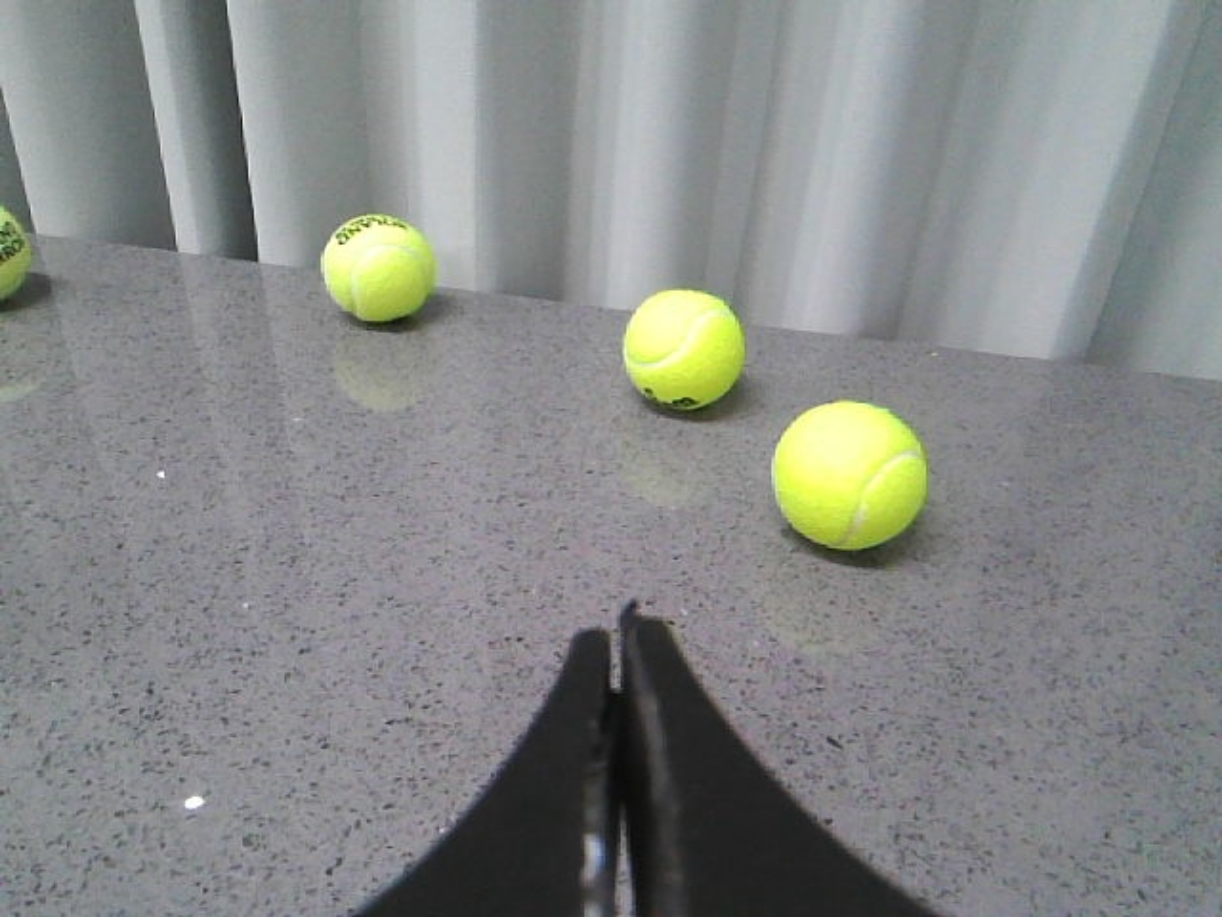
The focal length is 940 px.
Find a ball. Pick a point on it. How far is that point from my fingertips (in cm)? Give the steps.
Where the fingertips would meet: pixel (629, 694), depth ≈ 11.7 cm
Ball: pixel (850, 472), depth ≈ 39.6 cm
Ahead = object depth - fingertip depth = 39.6 - 11.7 = 27.9 cm
Right of the fingertips ≈ 10.0 cm
Down from the fingertips ≈ -1.7 cm
Distance = sqrt(ahead^2 + right^2 + down^2) = sqrt(27.9^2 + 10.0^2 + (-1.7)^2) = 29.7 cm
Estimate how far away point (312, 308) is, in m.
0.621
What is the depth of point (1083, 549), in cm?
44.2
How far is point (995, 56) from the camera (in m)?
0.575
